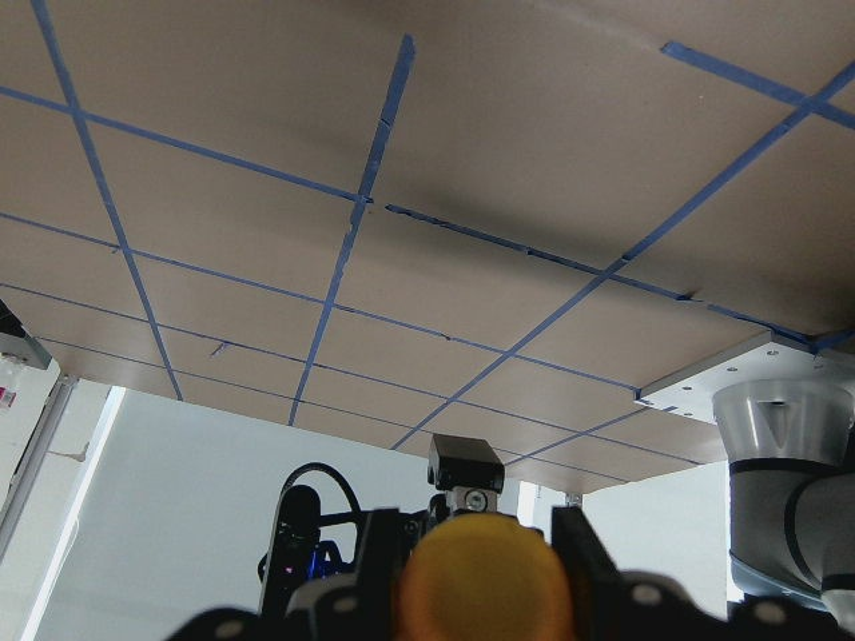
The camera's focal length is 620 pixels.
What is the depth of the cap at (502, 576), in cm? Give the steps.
Physical size ≈ 3.6 cm
Endpoints: (401, 576), (567, 576)
Size in the image = 567 − 401 = 166 px
Depth = focal length × physical size / size in the image = 620 × 3.6 / 166 = 13.4 cm
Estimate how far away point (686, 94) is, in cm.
38.4
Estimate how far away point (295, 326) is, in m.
0.85
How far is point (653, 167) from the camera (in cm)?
44.8
